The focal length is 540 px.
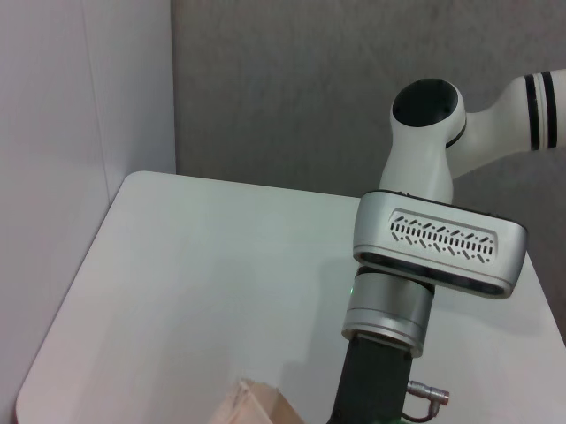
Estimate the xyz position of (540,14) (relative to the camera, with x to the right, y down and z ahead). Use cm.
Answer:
(42.6, -32.4, 87.9)

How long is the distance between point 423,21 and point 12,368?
78.1 centimetres

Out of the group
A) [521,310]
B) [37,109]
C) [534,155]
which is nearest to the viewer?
[37,109]

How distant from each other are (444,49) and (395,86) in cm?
10.1

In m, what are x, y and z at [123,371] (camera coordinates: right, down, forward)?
(-0.155, 0.159, 0.549)

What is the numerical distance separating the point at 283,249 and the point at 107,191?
245mm

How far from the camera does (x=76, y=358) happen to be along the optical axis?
1.821ft

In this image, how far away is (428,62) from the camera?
0.947 m

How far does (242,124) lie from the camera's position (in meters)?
1.063

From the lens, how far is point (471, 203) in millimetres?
1143

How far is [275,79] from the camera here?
0.993 meters

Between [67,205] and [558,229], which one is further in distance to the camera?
[558,229]

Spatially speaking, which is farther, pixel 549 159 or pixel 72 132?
pixel 549 159

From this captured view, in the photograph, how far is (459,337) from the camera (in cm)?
62.0

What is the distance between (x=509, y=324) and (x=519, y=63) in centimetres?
50.9

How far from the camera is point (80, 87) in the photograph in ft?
1.943

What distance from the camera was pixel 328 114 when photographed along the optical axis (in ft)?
3.382

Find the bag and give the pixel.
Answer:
[261,401]
